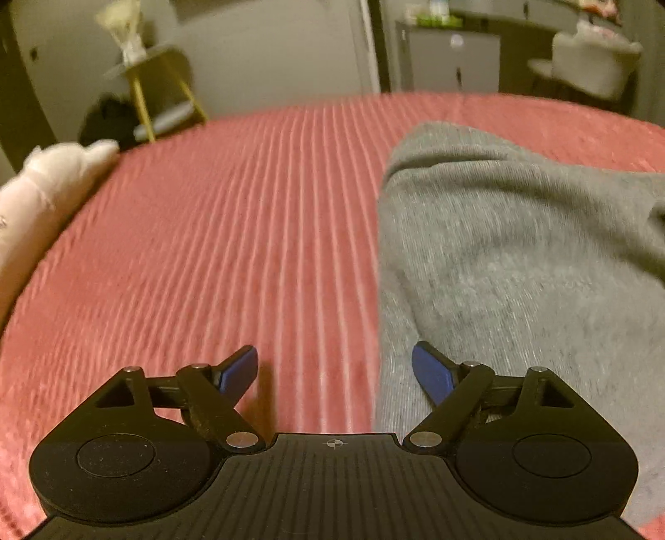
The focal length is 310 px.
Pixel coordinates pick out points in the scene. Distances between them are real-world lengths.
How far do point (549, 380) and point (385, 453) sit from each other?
5.7cm

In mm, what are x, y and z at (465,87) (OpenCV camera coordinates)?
(585, -817, 1081)

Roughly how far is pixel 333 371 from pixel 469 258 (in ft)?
0.30

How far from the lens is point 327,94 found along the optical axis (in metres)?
1.59

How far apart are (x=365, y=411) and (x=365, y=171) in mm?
214

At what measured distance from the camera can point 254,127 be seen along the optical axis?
40.7 centimetres

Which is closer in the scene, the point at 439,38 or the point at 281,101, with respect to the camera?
the point at 439,38

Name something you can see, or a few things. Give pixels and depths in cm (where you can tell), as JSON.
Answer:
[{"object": "pale pink plush toy", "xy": [37, 199]}, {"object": "yellow-legged side table", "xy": [141, 104], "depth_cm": 121.5}, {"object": "red ribbed bedspread", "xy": [233, 232], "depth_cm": 25.4}]

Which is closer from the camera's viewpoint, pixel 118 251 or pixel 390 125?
pixel 118 251

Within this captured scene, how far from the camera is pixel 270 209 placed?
10.46 inches

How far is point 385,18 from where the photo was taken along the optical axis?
3.427ft

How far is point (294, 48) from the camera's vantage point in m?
1.39

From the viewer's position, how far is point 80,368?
186 mm

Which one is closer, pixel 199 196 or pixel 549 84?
pixel 199 196

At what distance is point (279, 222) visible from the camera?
0.823 ft

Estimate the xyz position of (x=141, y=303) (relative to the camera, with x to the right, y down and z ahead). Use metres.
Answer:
(-0.153, 0.023, 0.219)

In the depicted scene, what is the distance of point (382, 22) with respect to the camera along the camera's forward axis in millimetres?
1036

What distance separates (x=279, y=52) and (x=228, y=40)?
1.039 ft
